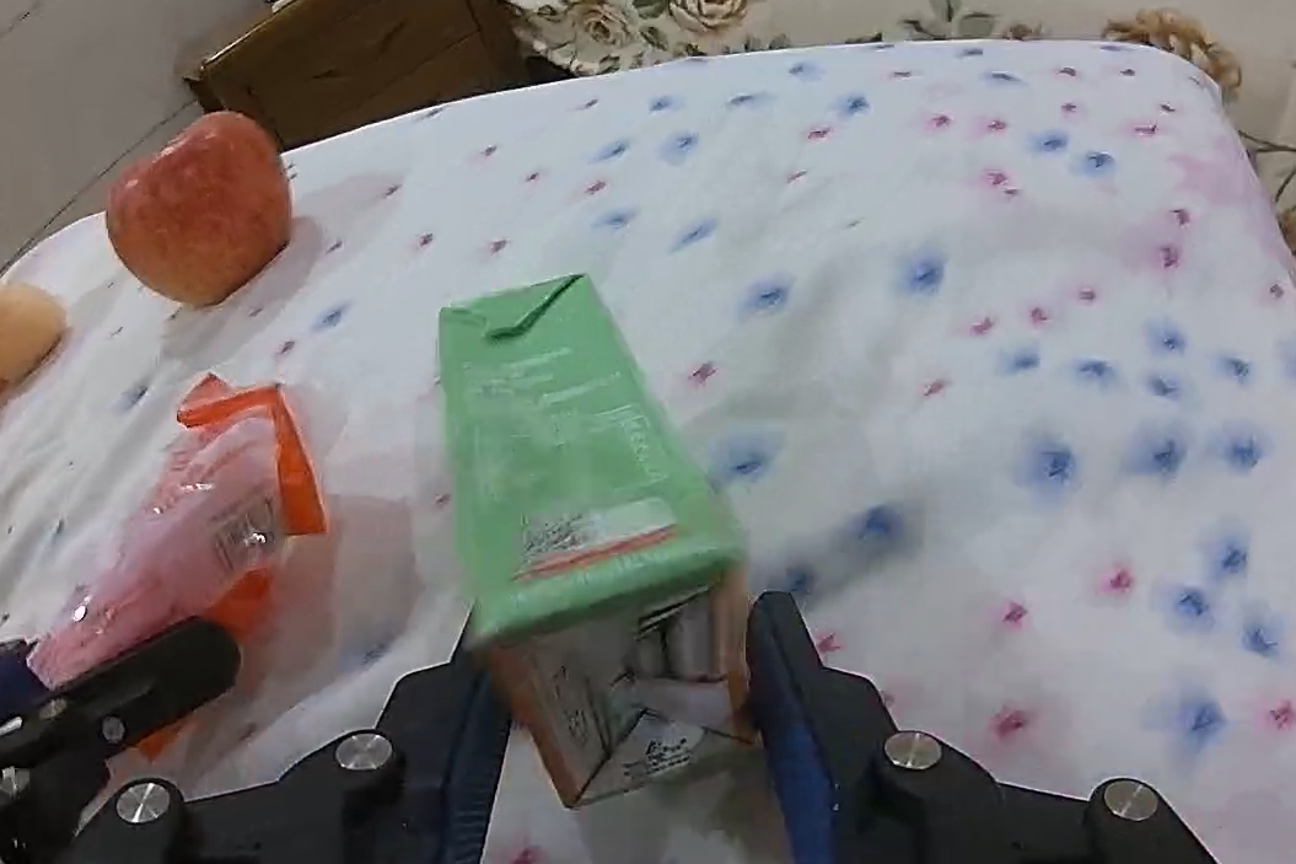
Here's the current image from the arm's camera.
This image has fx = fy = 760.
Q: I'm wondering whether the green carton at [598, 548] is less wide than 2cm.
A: No
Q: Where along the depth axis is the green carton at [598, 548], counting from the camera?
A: Depth: 9.0cm.
